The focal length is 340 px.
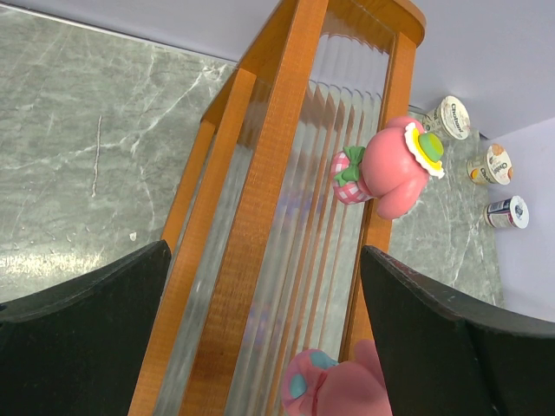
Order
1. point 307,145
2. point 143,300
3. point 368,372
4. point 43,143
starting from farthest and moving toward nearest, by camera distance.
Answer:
point 43,143
point 307,145
point 368,372
point 143,300

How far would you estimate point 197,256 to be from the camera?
29.6 centimetres

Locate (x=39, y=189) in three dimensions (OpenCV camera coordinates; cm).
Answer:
(-27.0, -2.4, 38.3)

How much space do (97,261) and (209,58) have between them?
1.092 feet

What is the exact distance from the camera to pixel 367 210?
0.222 meters

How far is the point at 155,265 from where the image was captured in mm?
135

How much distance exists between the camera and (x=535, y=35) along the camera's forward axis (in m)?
0.513

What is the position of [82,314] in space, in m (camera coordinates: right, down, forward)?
(-0.049, 0.026, 0.084)

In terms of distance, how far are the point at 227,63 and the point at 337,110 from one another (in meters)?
0.365

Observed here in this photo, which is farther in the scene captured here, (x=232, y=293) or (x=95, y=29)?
(x=95, y=29)

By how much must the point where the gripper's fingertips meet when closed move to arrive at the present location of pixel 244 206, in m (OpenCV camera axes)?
(-0.011, -0.019, 0.030)

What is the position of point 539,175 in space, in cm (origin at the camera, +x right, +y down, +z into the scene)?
(59.1, -7.8, 75.3)

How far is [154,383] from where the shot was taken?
26.3 centimetres

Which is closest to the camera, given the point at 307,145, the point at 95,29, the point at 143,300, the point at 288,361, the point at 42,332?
the point at 42,332

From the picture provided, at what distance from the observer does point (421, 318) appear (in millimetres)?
86

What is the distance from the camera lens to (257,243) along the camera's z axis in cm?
17.8

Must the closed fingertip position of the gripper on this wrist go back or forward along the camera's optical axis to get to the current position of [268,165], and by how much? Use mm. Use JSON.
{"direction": "forward", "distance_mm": 41}

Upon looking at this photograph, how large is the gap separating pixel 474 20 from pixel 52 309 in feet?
2.010

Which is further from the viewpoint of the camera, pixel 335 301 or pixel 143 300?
pixel 335 301

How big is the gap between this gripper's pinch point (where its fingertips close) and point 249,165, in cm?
5.9

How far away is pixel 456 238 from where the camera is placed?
718 millimetres

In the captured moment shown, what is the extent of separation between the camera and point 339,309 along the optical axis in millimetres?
205

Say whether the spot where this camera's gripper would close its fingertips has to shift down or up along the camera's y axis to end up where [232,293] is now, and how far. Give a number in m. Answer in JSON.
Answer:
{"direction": "down", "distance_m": 0.024}

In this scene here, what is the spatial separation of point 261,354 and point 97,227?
12.17 inches

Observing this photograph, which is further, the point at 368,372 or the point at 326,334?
the point at 326,334

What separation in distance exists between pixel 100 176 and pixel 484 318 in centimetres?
43.6

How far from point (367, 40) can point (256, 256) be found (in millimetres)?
195
